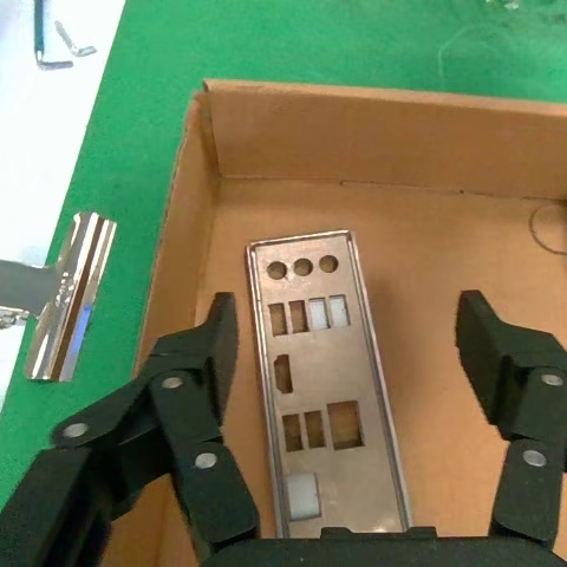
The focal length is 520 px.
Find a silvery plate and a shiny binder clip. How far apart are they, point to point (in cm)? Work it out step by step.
Silvery plate: pixel (319, 376), depth ≈ 20.5 cm
Shiny binder clip: pixel (30, 295), depth ≈ 20.9 cm
Gap in the image plane ≈ 12.2 cm
Depth gap = 20.9 − 20.5 = 0.4 cm
Straight-line distance = √(gap in the image plane² + depth gap²) = √(12.2² + 0.4²) = 12.2 cm
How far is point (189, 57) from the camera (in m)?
0.270
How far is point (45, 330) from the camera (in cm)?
20.9
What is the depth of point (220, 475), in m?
0.088
